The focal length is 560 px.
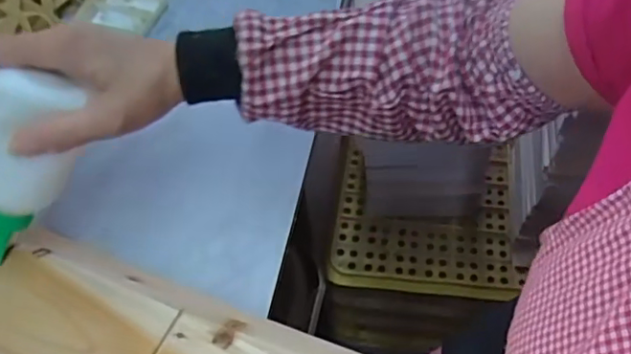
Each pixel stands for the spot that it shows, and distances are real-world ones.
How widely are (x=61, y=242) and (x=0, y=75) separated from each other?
0.517ft

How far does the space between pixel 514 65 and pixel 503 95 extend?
2.6 centimetres

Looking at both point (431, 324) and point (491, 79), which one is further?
point (431, 324)

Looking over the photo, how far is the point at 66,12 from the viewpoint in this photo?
25.81 inches

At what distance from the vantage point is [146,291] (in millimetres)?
434

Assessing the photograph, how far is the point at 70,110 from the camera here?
37.6cm

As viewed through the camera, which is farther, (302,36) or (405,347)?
(405,347)

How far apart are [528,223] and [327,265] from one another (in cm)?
30.6

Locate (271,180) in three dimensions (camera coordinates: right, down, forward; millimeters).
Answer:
(-36, 2, 492)

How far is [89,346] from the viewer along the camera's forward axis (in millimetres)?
410

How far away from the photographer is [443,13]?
387mm

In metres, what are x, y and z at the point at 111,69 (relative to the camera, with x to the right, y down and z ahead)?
(-0.131, -0.071, 0.379)

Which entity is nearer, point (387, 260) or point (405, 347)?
point (387, 260)

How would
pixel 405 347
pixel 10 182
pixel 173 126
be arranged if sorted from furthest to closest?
pixel 405 347
pixel 173 126
pixel 10 182

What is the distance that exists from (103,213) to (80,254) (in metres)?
0.044

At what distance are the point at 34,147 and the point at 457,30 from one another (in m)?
0.283

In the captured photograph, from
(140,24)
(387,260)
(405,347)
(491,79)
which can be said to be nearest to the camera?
(491,79)

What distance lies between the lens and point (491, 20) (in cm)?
35.7

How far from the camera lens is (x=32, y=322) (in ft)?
1.388

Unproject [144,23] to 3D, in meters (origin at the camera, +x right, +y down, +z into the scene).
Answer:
(-0.185, -0.169, 0.627)

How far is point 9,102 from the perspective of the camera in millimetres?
372

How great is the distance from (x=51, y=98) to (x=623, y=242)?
338mm

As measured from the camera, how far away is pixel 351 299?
936 millimetres
